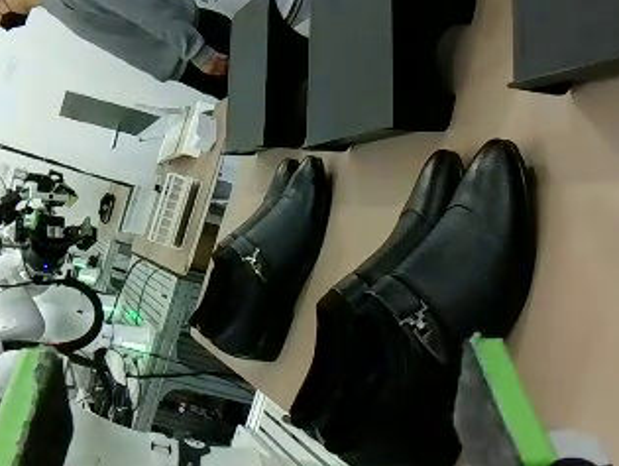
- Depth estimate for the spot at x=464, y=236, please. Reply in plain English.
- The depth is 52.7 cm.
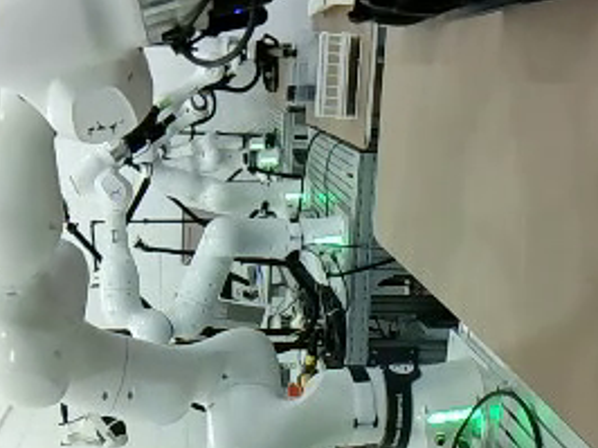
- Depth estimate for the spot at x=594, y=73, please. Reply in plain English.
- The depth is 57.6 cm.
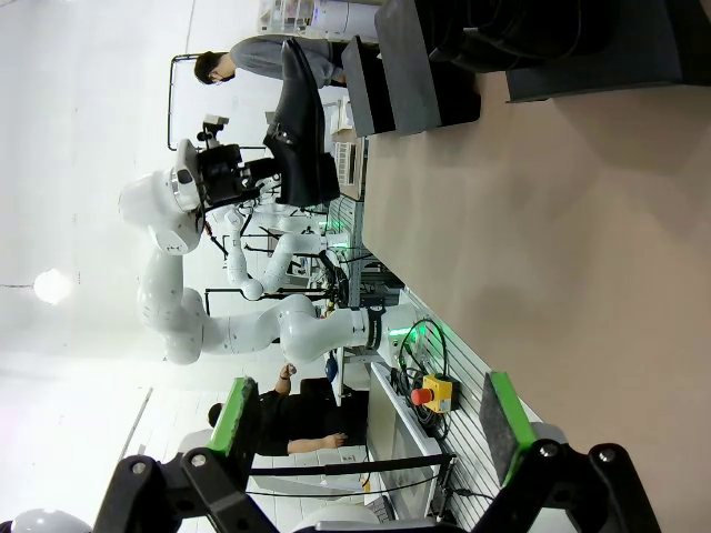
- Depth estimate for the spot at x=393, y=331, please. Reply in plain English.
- The depth is 112.6 cm.
